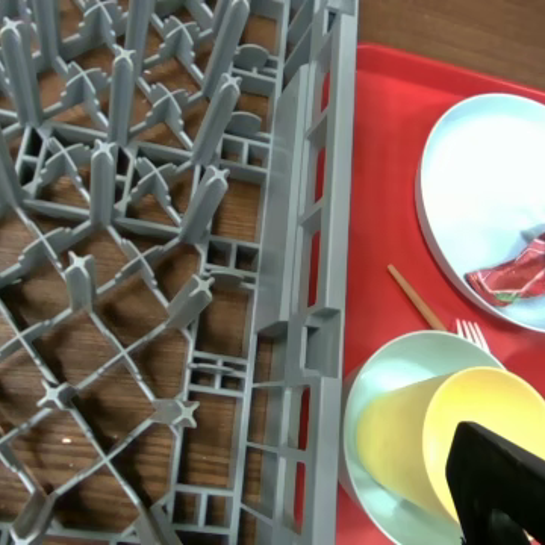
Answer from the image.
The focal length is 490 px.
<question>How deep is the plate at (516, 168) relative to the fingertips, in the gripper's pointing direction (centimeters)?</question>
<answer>Roughly 30.7 cm.</answer>
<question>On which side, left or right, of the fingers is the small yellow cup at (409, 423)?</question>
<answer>Right.</answer>
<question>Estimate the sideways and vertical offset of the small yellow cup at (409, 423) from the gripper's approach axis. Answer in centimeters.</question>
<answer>9.4 cm right; 9.3 cm down.</answer>
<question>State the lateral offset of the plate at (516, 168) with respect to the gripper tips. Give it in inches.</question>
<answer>9.3 in right.</answer>
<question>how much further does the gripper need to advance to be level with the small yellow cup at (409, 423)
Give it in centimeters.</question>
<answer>Roughly 10.7 cm.</answer>
